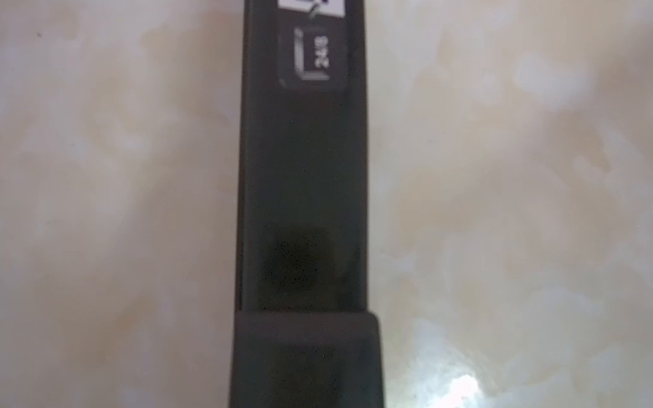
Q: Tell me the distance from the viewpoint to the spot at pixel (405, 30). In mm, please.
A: 129 millimeters.
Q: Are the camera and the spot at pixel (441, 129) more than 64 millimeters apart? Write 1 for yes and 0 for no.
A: 1
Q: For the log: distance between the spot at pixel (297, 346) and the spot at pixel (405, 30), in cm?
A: 9.6 centimeters.
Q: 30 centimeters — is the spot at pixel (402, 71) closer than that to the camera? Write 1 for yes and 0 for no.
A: 1
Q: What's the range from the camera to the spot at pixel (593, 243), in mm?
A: 136 millimeters.
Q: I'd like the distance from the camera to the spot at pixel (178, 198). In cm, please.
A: 11.9 centimeters.
